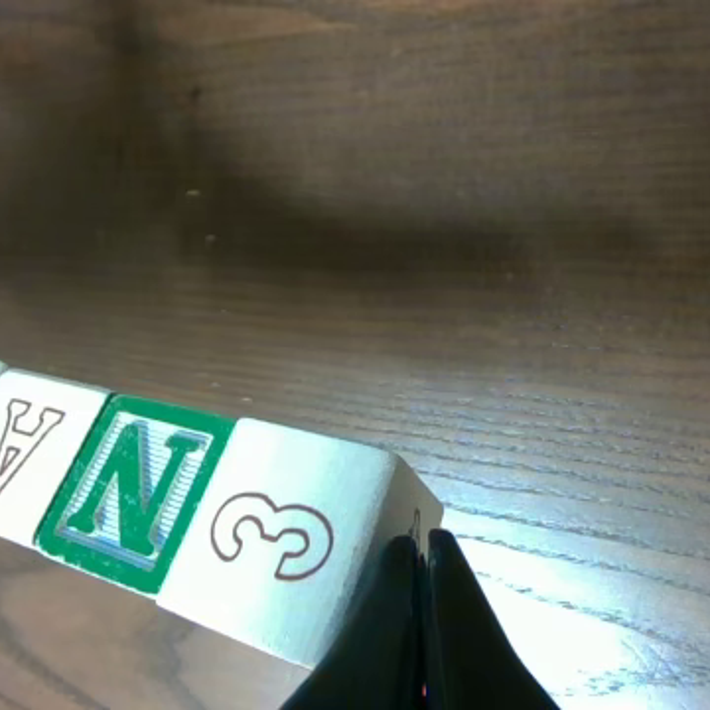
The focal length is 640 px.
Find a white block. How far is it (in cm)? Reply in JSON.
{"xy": [316, 496], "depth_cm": 9.2}
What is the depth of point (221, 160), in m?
0.221
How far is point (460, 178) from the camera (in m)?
0.193
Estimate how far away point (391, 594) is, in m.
0.072
